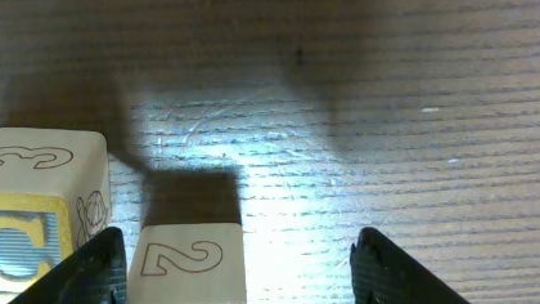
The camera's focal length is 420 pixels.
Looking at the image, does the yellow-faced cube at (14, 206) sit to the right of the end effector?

No

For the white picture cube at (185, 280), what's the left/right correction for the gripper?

0.011 metres left.

